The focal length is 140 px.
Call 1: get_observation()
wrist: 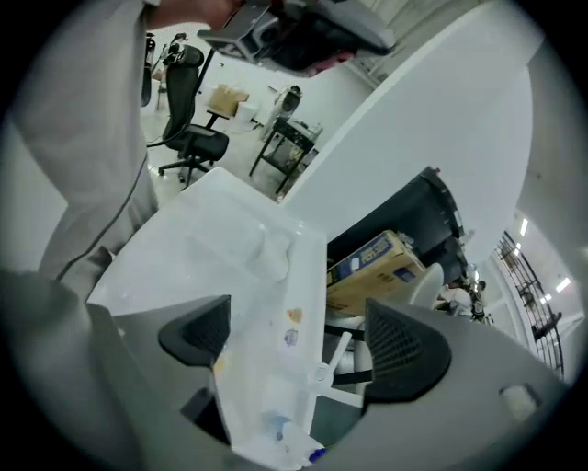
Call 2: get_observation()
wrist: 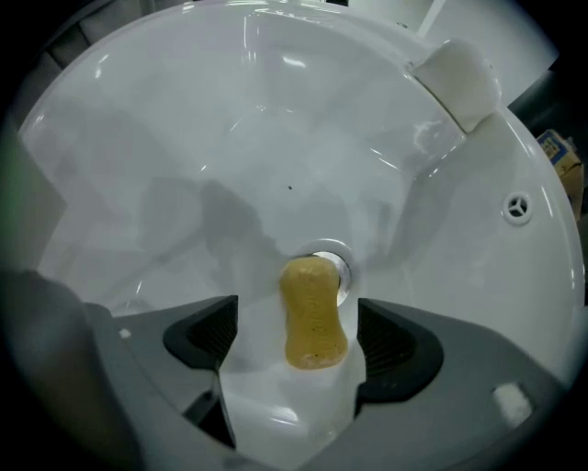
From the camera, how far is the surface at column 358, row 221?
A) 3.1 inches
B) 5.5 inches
B)
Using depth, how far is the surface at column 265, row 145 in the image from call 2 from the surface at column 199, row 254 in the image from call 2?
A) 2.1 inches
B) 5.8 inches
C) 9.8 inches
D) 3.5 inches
B)
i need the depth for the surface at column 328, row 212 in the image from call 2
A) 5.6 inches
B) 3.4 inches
A)
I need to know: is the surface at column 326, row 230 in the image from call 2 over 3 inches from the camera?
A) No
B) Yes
B)
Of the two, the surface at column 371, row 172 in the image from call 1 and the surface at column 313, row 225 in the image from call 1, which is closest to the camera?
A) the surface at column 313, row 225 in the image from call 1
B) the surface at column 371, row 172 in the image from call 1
B)
